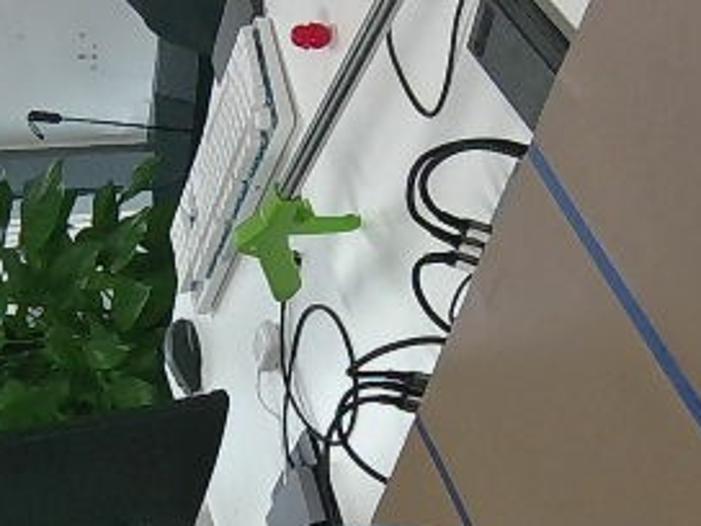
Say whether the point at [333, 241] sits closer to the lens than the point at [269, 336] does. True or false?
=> true
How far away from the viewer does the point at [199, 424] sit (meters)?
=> approximately 1.021 m
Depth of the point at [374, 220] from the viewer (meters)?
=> approximately 1.039 m
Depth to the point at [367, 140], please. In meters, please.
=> approximately 1.034 m
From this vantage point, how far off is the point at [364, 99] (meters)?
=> approximately 1.032 m
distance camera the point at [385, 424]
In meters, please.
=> approximately 0.977 m
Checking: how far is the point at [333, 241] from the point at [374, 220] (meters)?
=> approximately 0.101 m
